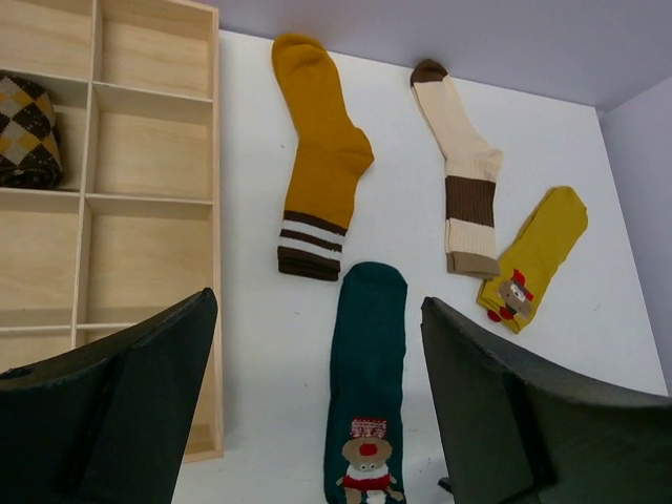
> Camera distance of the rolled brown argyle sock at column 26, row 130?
Around 32.2 cm.
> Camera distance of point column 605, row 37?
Around 56.6 cm.
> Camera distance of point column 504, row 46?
Around 56.7 cm.
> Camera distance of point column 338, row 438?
Around 42.2 cm.
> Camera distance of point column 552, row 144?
Around 67.6 cm.
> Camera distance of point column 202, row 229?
Around 42.0 cm.
